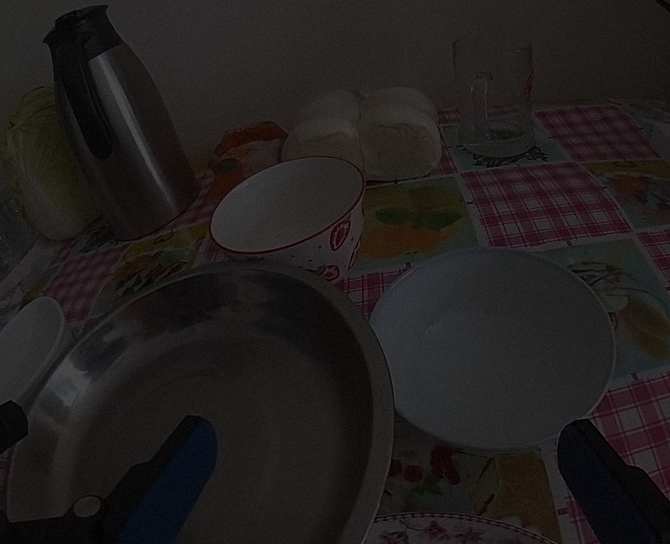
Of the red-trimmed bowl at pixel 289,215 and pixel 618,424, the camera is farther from the red-trimmed bowl at pixel 289,215.
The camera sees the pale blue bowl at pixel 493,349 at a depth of 20 centimeters.
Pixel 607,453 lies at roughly 7 centimeters from the camera.
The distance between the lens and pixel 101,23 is 33 centimeters.
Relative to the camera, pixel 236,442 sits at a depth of 19 centimeters.
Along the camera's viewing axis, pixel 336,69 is 51 centimeters out.
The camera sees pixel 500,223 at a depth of 30 centimeters.
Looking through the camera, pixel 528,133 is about 38 centimeters away.
